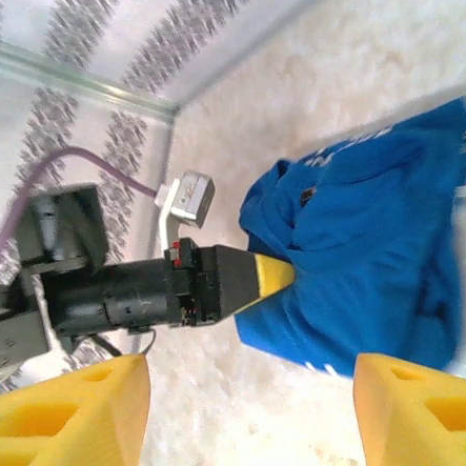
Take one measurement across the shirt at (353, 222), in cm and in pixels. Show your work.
Real size ≈ 16.1 cm
Opposite edges: (344, 375), (358, 139)
Apparent size = √((358 - 344)² + (375 - 139)²) = 236 px
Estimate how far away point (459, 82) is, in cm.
27.7
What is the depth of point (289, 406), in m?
0.355
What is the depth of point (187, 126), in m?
0.714
